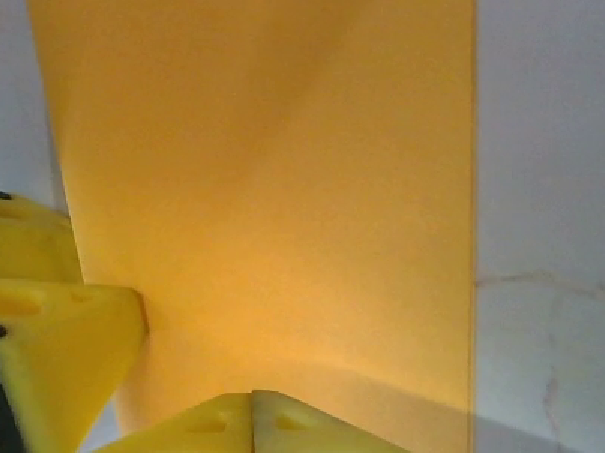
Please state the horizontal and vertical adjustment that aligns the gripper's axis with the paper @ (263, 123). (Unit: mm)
Shift 2 millimetres to the right and 37 millimetres up.
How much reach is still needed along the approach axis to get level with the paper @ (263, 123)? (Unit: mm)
Around 39 millimetres to go.
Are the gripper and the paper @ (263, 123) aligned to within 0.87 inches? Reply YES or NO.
NO.
